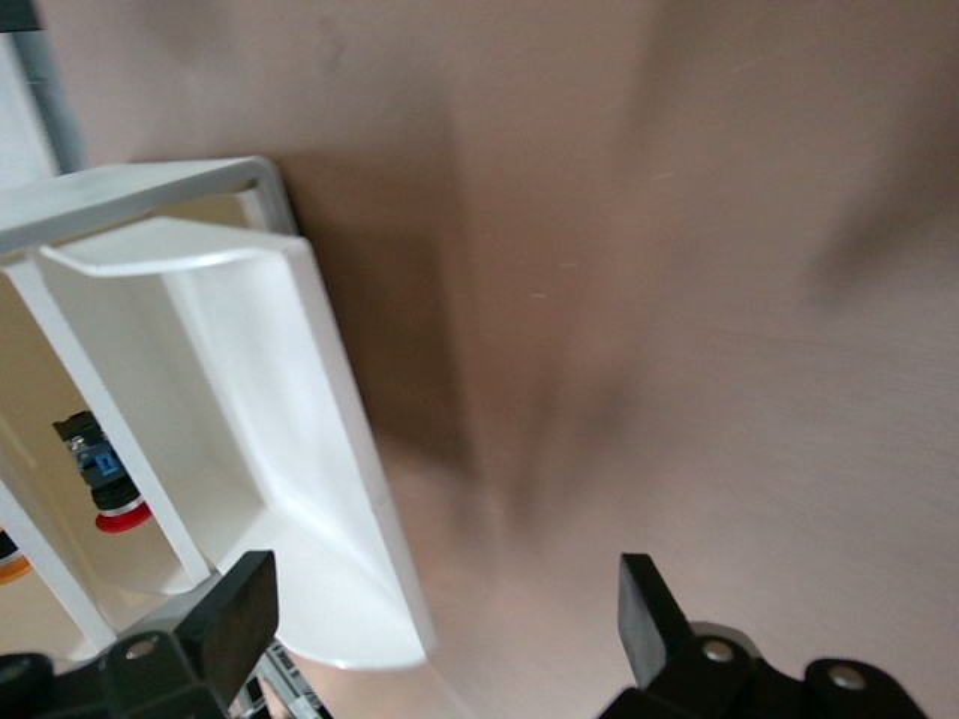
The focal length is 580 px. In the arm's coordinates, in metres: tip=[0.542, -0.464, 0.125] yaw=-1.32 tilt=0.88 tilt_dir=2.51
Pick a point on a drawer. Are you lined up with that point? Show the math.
Drawer: at (286, 450)
Going straight down, the gripper lands at: (667, 385)
Gap right in the picture: about -0.229 m
Gap up in the picture: about -0.127 m
Picture right, in the arm's axes = (cos(yaw), sin(yaw)) = (cos(-1.32), sin(-1.32)) = (0.248, -0.969)
Picture up, in the arm's axes = (-sin(yaw), cos(yaw)) = (0.969, 0.248)
Move = gap right * picture right + gap up * picture up = -0.229 * (0.248, -0.969) + (-0.127) * (0.969, 0.248) = (-0.180, 0.190) m
New position = tip + move = (0.542, -0.464) + (-0.180, 0.190) = (0.362, -0.274) m
Length of the move = sqrt((-0.180)^2 + 0.190^2) = 0.262 m
Lined up (within 0.02 m)? 0.262 >= 0.02, so no
